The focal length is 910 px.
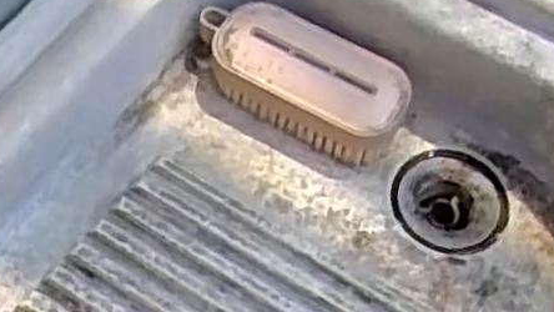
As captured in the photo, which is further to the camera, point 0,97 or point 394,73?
point 394,73

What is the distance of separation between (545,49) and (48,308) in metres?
0.308

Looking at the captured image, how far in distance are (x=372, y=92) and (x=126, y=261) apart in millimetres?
171

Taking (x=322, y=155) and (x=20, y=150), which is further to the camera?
(x=322, y=155)

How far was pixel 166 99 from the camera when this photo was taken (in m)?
0.569

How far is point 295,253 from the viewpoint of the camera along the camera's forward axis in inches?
20.10

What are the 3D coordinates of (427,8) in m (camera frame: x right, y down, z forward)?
(0.087, -0.085, 0.527)

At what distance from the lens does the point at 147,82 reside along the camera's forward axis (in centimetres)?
55.7

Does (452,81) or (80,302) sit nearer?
(80,302)

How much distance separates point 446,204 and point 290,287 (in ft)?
0.415

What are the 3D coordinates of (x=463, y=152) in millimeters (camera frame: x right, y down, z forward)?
(116, -2, 567)

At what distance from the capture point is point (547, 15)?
517 millimetres

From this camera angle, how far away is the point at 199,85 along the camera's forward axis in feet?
1.883

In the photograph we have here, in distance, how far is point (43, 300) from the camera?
0.472 meters

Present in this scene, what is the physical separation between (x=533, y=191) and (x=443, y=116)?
0.232 feet

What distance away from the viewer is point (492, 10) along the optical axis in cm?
53.1

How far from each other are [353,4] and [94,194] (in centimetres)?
18.9

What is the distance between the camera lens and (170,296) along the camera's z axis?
0.484 metres

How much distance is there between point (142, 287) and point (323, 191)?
0.411 feet

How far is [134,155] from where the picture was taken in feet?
1.767

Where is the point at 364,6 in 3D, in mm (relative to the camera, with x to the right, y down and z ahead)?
(52, -89, 542)
